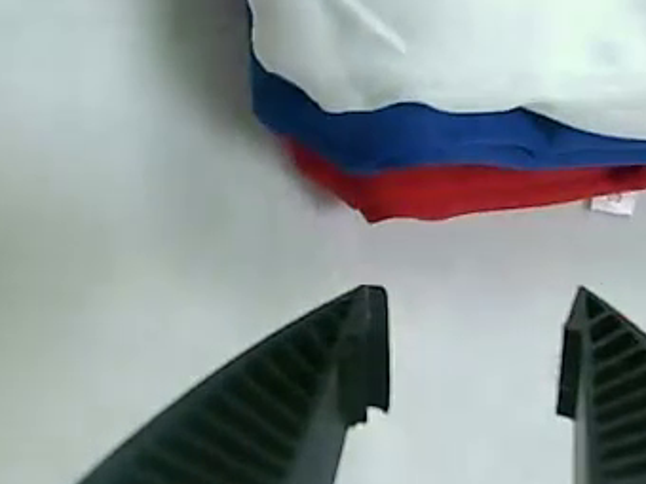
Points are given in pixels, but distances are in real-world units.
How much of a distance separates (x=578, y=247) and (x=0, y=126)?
15.5cm

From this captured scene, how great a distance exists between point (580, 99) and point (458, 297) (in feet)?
0.251

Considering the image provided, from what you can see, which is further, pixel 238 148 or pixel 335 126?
pixel 238 148

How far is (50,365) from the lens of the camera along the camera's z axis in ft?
0.732

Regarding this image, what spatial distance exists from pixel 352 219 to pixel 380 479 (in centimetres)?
6.8

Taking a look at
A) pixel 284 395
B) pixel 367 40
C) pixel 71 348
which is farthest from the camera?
pixel 71 348

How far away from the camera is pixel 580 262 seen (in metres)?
0.235

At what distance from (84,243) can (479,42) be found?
11.4 centimetres

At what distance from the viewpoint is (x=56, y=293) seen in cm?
22.5

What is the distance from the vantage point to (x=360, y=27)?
169mm

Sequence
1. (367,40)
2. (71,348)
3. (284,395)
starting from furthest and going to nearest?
1. (71,348)
2. (367,40)
3. (284,395)

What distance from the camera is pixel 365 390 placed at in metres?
0.125

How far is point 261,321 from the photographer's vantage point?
227 millimetres

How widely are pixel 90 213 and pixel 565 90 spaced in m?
0.124

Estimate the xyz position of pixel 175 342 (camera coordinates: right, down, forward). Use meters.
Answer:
(-0.037, 0.025, 0.225)

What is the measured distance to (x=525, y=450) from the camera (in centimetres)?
22.9

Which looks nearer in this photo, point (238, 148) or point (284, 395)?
point (284, 395)

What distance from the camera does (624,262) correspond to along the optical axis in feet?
0.774

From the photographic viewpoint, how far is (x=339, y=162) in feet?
0.640

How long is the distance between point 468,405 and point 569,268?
0.047m

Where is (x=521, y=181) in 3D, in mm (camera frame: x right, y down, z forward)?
(51, -16, 216)

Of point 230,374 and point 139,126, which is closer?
point 230,374

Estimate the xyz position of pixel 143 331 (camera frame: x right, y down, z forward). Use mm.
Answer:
(-45, 22, 225)
